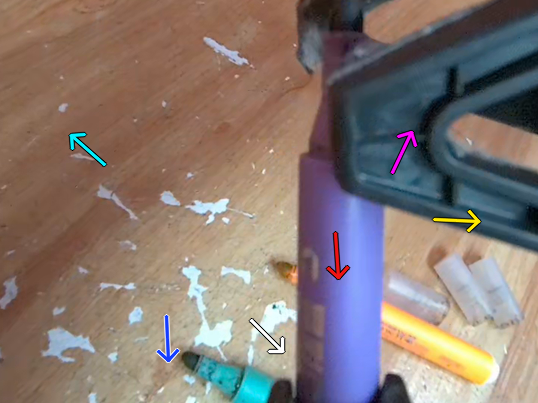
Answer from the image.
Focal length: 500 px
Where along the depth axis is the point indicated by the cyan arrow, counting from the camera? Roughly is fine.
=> Around 25 centimeters.
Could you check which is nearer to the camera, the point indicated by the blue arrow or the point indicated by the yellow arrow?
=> The point indicated by the yellow arrow.
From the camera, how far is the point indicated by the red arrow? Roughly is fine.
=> Around 8 centimeters.
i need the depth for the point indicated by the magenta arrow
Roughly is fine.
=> Around 7 centimeters.
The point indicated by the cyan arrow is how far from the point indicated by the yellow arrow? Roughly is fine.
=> Around 22 centimeters.
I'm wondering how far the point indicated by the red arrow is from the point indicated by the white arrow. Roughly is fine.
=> Around 17 centimeters.
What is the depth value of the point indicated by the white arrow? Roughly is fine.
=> Around 25 centimeters.
